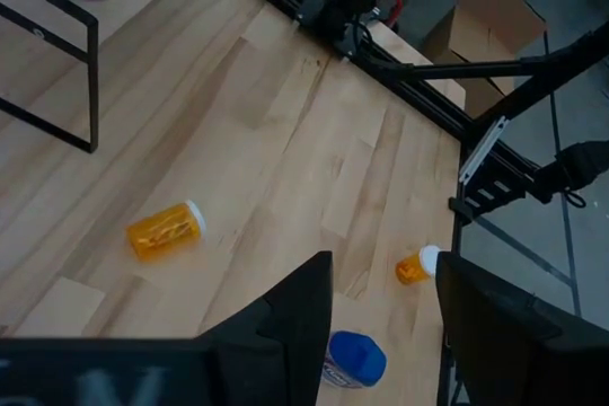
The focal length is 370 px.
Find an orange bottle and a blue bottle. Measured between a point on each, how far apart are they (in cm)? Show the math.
Orange bottle: at (175, 227), depth ≈ 37.8 cm
Blue bottle: at (355, 360), depth ≈ 37.3 cm
Offset in the image plane ≈ 23.1 cm
Depth offset = 37.8 - 37.3 = 0.5 cm
Distance = sqrt(offset in the image plane^2 + depth offset^2) = sqrt(23.1^2 + 0.5^2) = 23.1 cm
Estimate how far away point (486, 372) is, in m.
0.07
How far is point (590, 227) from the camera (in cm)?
288.2
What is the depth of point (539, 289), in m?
2.19
